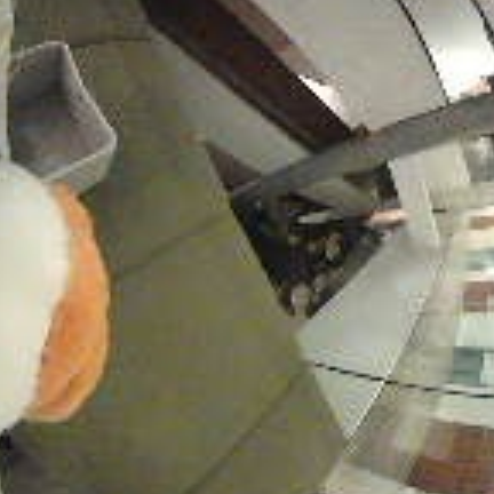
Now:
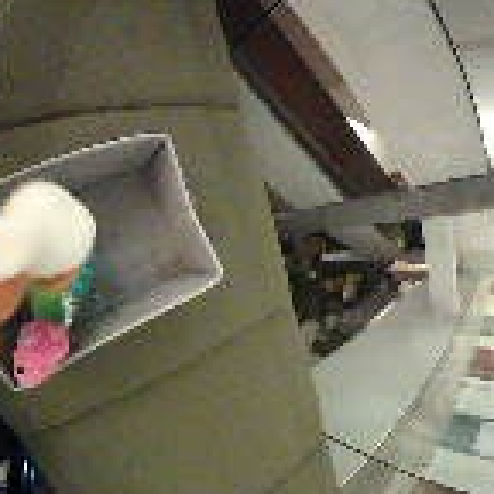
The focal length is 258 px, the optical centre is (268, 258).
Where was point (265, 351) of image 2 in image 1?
[209, 260]
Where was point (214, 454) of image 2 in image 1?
[171, 381]
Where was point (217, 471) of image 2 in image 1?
[180, 403]
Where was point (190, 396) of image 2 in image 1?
[129, 310]
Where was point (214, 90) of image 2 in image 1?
[124, 30]
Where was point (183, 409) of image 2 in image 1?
[124, 326]
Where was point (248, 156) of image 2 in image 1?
[162, 75]
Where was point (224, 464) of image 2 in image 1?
[187, 394]
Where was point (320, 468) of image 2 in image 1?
[309, 400]
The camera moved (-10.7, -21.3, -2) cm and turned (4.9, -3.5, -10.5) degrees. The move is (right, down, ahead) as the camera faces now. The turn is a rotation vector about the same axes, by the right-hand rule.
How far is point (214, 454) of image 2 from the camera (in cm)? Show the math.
In image 1: (171, 381)
Lens distortion: too large to triangulate
Depth: about 55.6 cm
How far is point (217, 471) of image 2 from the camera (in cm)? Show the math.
In image 1: (180, 403)
Lens distortion: too large to triangulate
Depth: about 55.5 cm
